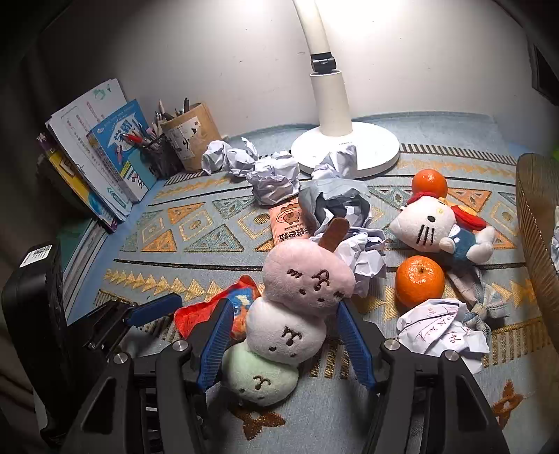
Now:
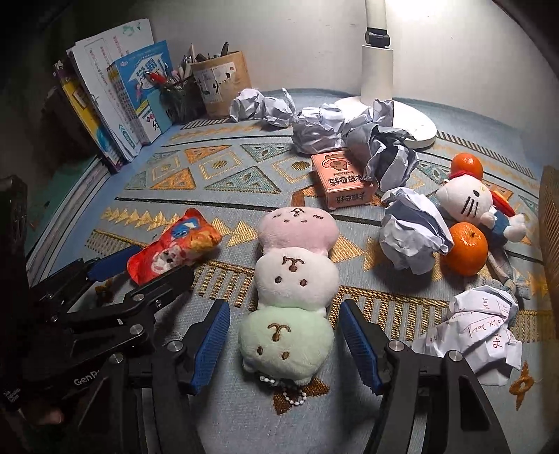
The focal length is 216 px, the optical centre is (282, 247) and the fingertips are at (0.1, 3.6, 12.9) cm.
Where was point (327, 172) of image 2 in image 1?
[280, 227]
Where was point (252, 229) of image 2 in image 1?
[221, 288]
